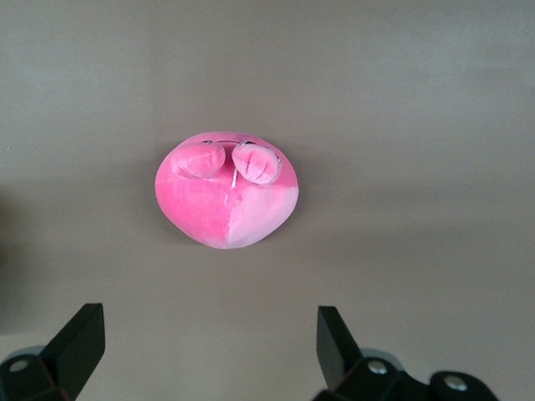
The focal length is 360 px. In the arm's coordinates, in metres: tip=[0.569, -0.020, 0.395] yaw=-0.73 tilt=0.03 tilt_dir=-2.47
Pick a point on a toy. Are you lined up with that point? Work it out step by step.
Toy: at (227, 185)
Going straight down, the gripper lands at: (227, 204)
Offset right in the picture ≈ 0.000 m
Offset up in the picture ≈ 0.021 m
Picture right, in the arm's axes = (cos(yaw), sin(yaw)) = (cos(-0.73), sin(-0.73)) = (0.745, -0.667)
Picture up, in the arm's axes = (-sin(yaw), cos(yaw)) = (0.667, 0.745)
Move = offset right × picture right + offset up × picture up = 0.000 × (0.745, -0.667) + 0.021 × (0.667, 0.745) = (0.014, 0.016) m
New position = tip + move = (0.569, -0.020) + (0.014, 0.016) = (0.583, -0.004) m
Distance to move = √(0.014² + 0.016²) = 0.021 m
Lined up (within 0.02 m)? 0.021 ≥ 0.02, so no
